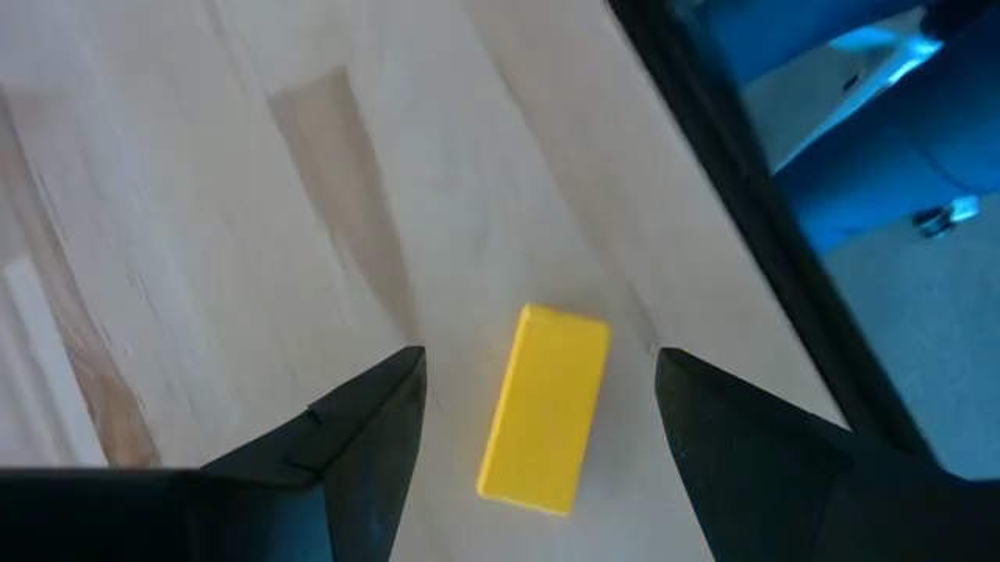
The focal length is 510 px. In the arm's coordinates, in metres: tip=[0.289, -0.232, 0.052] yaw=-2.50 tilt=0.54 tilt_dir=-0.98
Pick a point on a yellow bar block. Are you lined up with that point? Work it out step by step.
Yellow bar block: at (546, 409)
Where the gripper would land: (533, 377)
Error right in the picture ≈ 0.004 m
Error up in the picture ≈ -0.010 m
Picture right, in the arm's axes = (cos(yaw), sin(yaw)) = (cos(-2.50), sin(-2.50)) = (-0.801, -0.598)
Picture up, in the arm's axes = (-sin(yaw), cos(yaw)) = (0.598, -0.801)
Move = error right × picture right + error up × picture up = 0.004 × (-0.801, -0.598) + (-0.010) × (0.598, -0.801) = (-0.009, 0.006) m
Target = tip + move = (0.289, -0.232) + (-0.009, 0.006) = (0.280, -0.226) m
Distance to move = √((-0.009)² + 0.006²) = 0.011 m
Lined up (within 0.02 m)? 0.011 < 0.02, so yes
